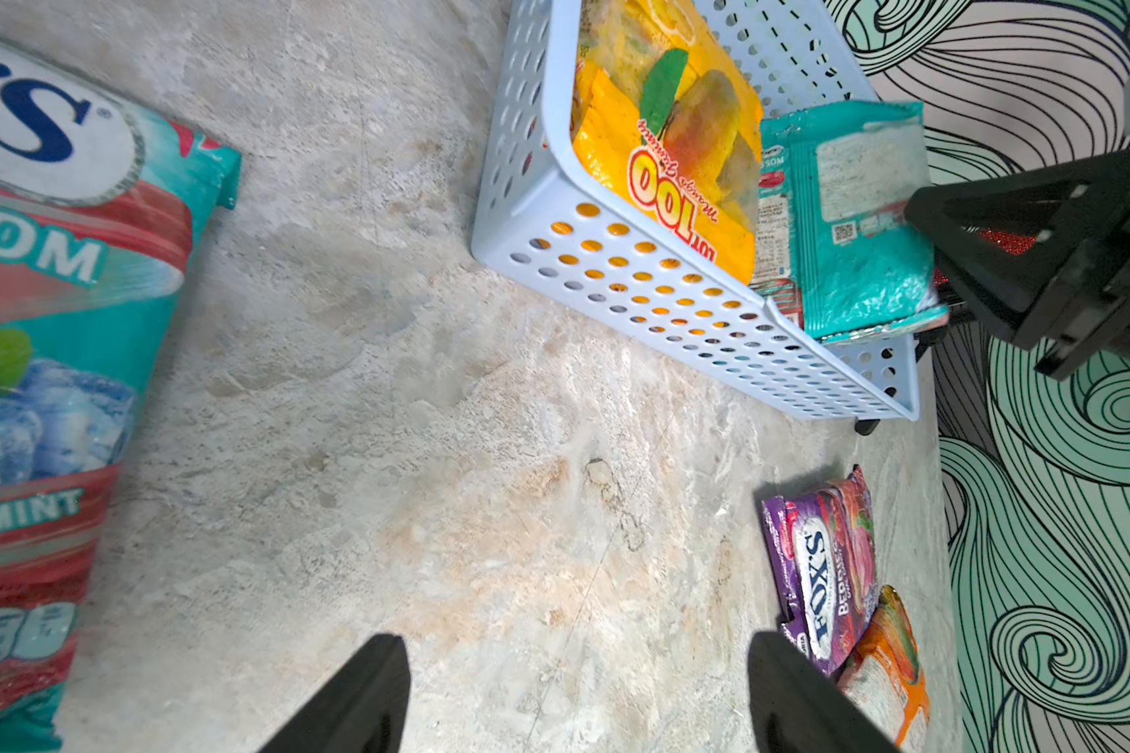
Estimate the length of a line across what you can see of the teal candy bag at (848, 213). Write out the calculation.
Physical size ≈ 14.5 cm
Edge pixels: (834, 103), (864, 336)
Size in pixels = √((864 − 834)² + (336 − 103)²) = 235 px
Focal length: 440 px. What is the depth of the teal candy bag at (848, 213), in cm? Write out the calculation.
Distance from the camera = focal length × physical size ÷ size in pixels = 440 × 14.5 ÷ 235 = 27.1 cm
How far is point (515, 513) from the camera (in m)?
0.201
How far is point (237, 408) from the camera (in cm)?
14.3
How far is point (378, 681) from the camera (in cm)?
8.2
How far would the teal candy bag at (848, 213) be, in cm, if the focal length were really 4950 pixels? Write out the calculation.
Distance from the camera = focal length × physical size ÷ size in pixels = 4950 × 14.5 ÷ 235 = 305.4 cm
